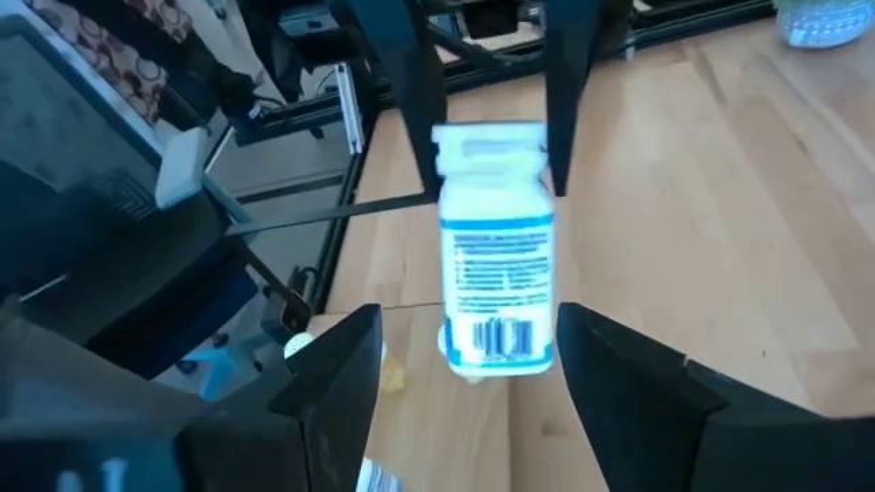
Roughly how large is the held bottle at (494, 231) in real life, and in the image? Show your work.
True size ≈ 8.1 cm
Edge pixels: (492, 123), (499, 376)
Apparent size = √((499 - 492)² + (376 - 123)²) = 253 px
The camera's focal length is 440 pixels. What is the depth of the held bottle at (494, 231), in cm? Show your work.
Depth = focal length · true size / apparent size = 440 · 8.1 / 253 = 14.1 cm
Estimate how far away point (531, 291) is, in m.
0.137
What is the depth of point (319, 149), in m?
2.308
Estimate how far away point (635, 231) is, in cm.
44.6
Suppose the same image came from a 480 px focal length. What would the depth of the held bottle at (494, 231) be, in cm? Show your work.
Depth = focal length · true size / apparent size = 480 · 8.1 / 253 = 15.4 cm
